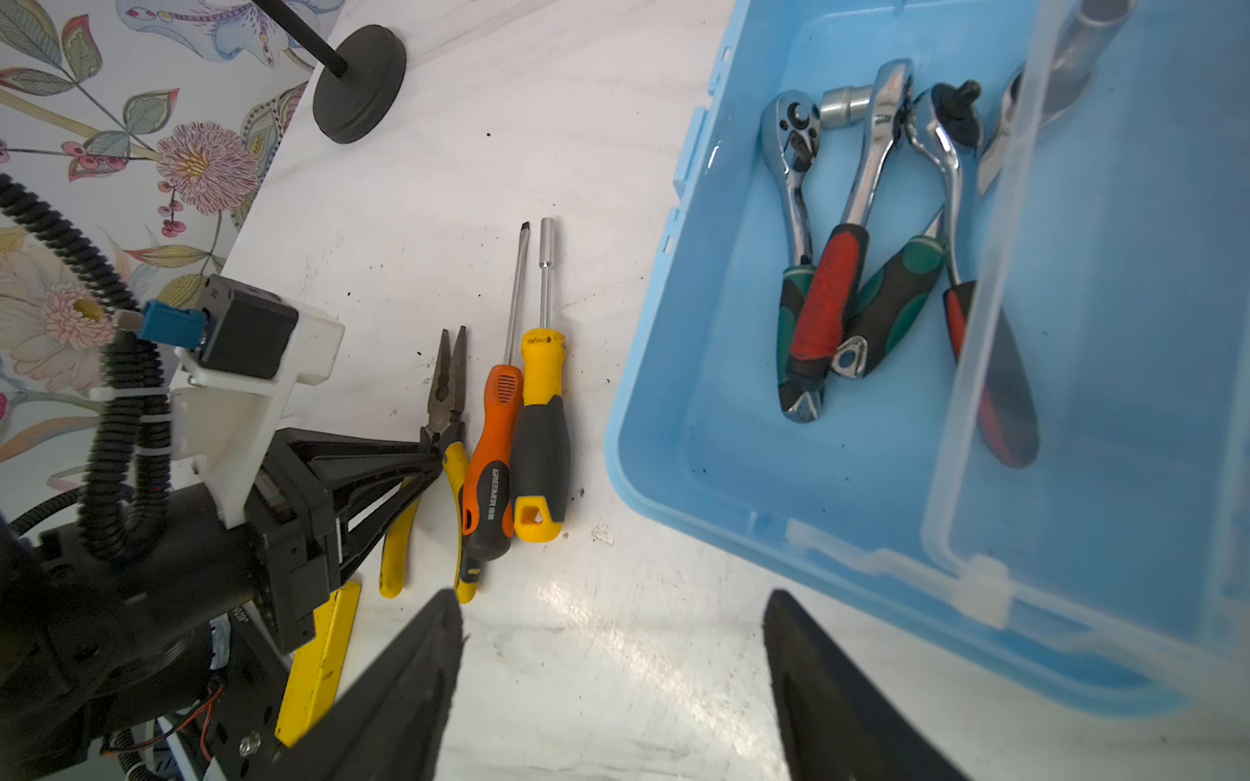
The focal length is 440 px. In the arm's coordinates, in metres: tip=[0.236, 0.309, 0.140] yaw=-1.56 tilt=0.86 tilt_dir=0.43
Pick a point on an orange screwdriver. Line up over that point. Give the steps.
Orange screwdriver: pixel (488, 492)
Where the gripper would land: (719, 560)
Offset right in the image: about -0.113 m
Offset up in the image: about 0.031 m
Image right, in the arm's axes = (cos(yaw), sin(yaw)) = (cos(-1.56), sin(-1.56)) = (0.011, -1.000)
Image up, in the arm's axes = (-sin(yaw), cos(yaw)) = (1.000, 0.011)
Move = offset right * image right + offset up * image up = -0.113 * (0.011, -1.000) + 0.031 * (1.000, 0.011) = (0.030, 0.113) m
Goal = tip + move = (0.236, 0.309) + (0.030, 0.113) = (0.266, 0.422) m
Distance to move = sqrt(0.030^2 + 0.113^2) = 0.117 m
Already lined up (within 0.02 m)? 0.117 >= 0.02, so no
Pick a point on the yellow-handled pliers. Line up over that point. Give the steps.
Yellow-handled pliers: pixel (444, 429)
Where the gripper would land: (719, 560)
Offset right in the image: about -0.163 m
Offset up in the image: about 0.069 m
Image right, in the arm's axes = (cos(yaw), sin(yaw)) = (cos(-1.56), sin(-1.56)) = (0.011, -1.000)
Image up, in the arm's axes = (-sin(yaw), cos(yaw)) = (1.000, 0.011)
Move = offset right * image right + offset up * image up = -0.163 * (0.011, -1.000) + 0.069 * (1.000, 0.011) = (0.067, 0.164) m
Goal = tip + move = (0.236, 0.309) + (0.067, 0.164) = (0.303, 0.473) m
Distance to move = sqrt(0.067^2 + 0.164^2) = 0.177 m
Already lined up (within 0.02 m)? 0.177 >= 0.02, so no
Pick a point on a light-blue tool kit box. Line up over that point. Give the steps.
Light-blue tool kit box: pixel (1061, 562)
Where the gripper would land: (719, 560)
Offset right in the image: about 0.122 m
Offset up in the image: about 0.004 m
Image right, in the arm's axes = (cos(yaw), sin(yaw)) = (cos(-1.56), sin(-1.56)) = (0.011, -1.000)
Image up, in the arm's axes = (-sin(yaw), cos(yaw)) = (1.000, 0.011)
Move = offset right * image right + offset up * image up = 0.122 * (0.011, -1.000) + 0.004 * (1.000, 0.011) = (0.005, -0.122) m
Goal = tip + move = (0.236, 0.309) + (0.005, -0.122) = (0.241, 0.187) m
Distance to move = sqrt(0.005^2 + (-0.122)^2) = 0.122 m
Already lined up (within 0.02 m)? 0.122 >= 0.02, so no
